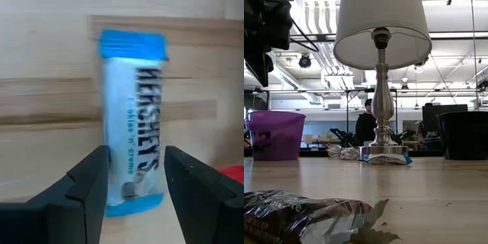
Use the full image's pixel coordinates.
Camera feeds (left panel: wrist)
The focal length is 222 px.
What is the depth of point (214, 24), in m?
0.120
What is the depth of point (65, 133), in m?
0.113
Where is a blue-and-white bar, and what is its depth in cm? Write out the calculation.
Pixel: (132, 142)
Edges: (132, 31), (139, 212)
Size in pixels = √((139 − 132)² + (212 − 31)²) = 181 px
Actual size ≈ 9.0 cm
Depth = focal length × actual size ÷ size in pixels = 222 × 9.0 ÷ 181 = 11.0 cm
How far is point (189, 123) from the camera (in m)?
0.127
